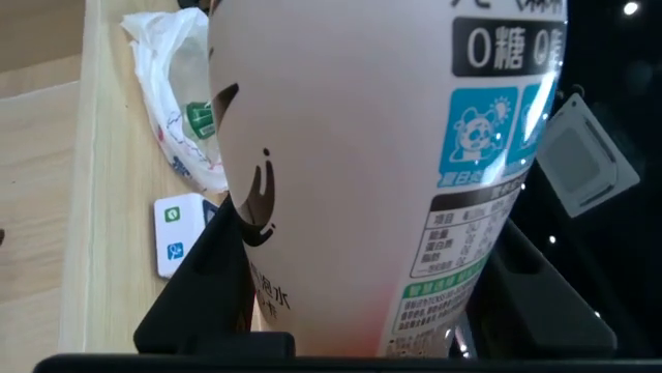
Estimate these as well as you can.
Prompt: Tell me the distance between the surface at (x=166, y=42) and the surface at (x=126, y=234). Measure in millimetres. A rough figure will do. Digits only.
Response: 297

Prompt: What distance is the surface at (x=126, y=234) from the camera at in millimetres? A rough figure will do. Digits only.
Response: 348

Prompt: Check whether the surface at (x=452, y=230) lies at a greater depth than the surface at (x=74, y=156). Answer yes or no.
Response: no

